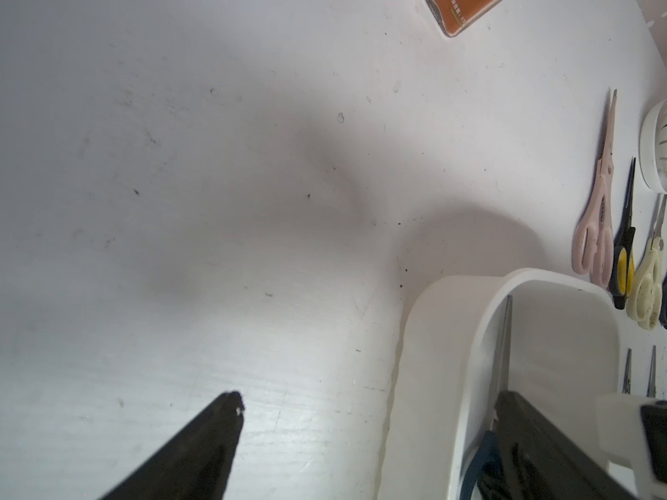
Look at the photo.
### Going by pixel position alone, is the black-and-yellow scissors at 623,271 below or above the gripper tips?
The black-and-yellow scissors at 623,271 appears above the gripper tips in the picture.

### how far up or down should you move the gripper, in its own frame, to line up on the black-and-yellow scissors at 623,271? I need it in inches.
The gripper's vertical error to the black-and-yellow scissors at 623,271, expressed in its own frame, is 3.5in down.

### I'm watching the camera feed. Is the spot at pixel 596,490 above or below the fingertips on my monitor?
The spot at pixel 596,490 appears below the fingertips in the shot.

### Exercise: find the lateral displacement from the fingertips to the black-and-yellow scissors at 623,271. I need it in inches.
The lateral shift required before the jaws line up with the black-and-yellow scissors at 623,271 is 11.9in to the right.

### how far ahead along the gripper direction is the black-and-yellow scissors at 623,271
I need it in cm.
The approach depth from the fingertips to the black-and-yellow scissors at 623,271 is about 22.1cm.

